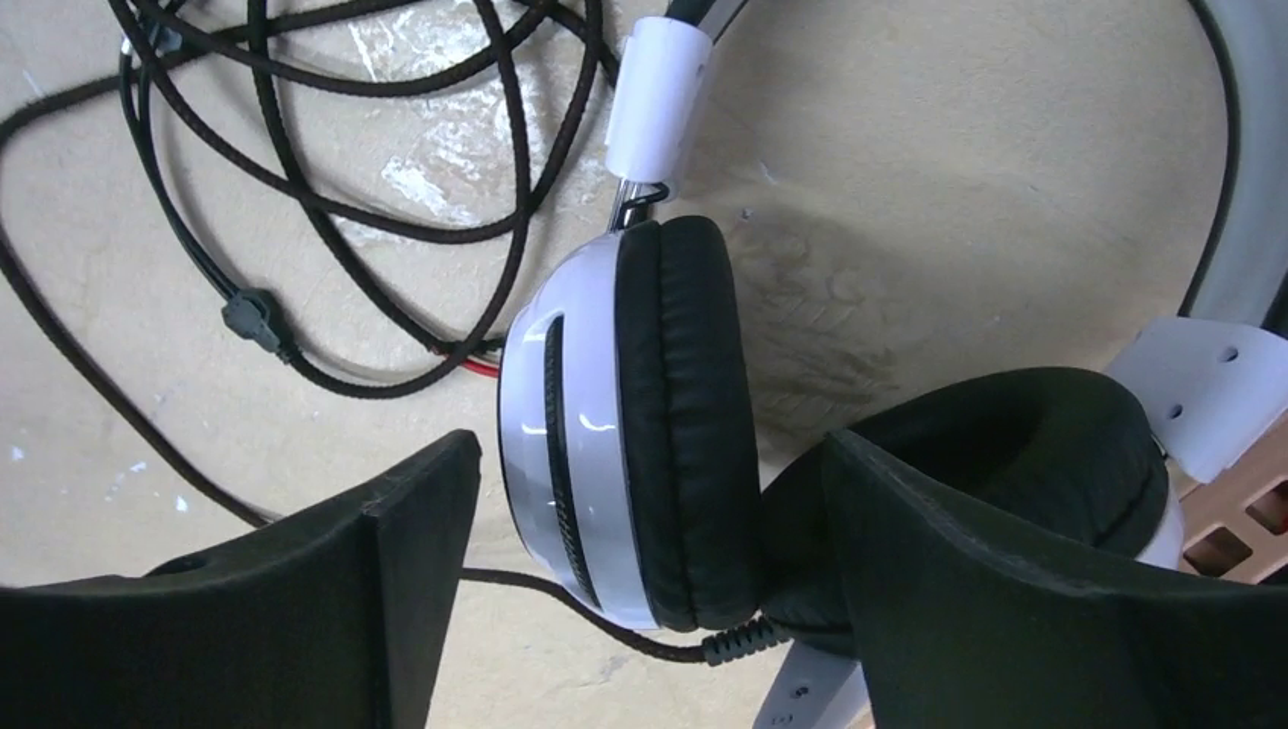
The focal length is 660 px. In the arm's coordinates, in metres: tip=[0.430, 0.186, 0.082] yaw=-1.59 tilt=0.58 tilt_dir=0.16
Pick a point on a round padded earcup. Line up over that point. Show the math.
Round padded earcup: at (682, 372)
Spot straight below the gripper: (649, 442)
Offset right in the picture ≈ 0.009 m
Offset up in the picture ≈ 0.023 m
Picture right, in the arm's axes = (cos(yaw), sin(yaw)) = (cos(-1.59), sin(-1.59)) = (-0.019, -1.000)
Picture up, in the arm's axes = (-sin(yaw), cos(yaw)) = (1.000, -0.019)
Move = offset right * picture right + offset up * picture up = 0.009 * (-0.019, -1.000) + 0.023 * (1.000, -0.019) = (0.023, -0.009) m
Target = tip + move = (0.430, 0.186) + (0.023, -0.009) = (0.453, 0.177) m
Length of the move = sqrt(0.023^2 + (-0.009)^2) = 0.025 m
Lined up before the move (within 0.02 m)? 0.025 >= 0.02, so no
